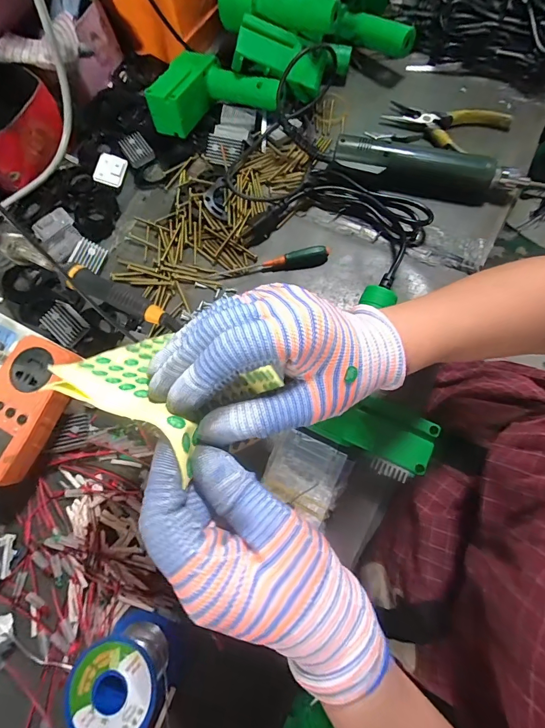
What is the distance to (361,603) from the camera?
0.193 m

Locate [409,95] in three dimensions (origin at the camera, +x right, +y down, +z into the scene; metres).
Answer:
(0.187, -0.370, 0.492)

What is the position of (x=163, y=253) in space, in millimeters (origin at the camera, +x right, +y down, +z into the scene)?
(-132, -135, 439)

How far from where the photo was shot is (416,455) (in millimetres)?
323

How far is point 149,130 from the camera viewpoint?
0.487 meters

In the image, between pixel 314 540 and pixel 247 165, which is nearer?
pixel 314 540

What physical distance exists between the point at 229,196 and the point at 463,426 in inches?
14.82

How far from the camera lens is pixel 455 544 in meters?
0.379

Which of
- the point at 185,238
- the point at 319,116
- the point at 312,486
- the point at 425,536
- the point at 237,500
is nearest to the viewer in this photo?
the point at 237,500

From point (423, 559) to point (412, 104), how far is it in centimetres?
55.2

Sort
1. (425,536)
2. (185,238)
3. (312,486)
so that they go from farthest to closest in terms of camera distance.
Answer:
(185,238), (425,536), (312,486)

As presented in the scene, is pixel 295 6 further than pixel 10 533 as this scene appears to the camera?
Yes

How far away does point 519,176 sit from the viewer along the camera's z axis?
41.9 cm

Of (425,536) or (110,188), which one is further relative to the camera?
(110,188)

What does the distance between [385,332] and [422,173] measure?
1.001ft

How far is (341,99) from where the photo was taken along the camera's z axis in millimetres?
501

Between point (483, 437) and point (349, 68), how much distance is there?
0.517 meters

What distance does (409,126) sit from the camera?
0.477 m

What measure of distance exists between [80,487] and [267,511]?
10.72 inches

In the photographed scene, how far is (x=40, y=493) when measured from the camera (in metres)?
0.379

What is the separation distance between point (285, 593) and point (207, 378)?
0.328 ft

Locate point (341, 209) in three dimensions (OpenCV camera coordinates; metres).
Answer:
(0.083, -0.187, 0.440)

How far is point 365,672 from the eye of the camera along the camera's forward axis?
184mm
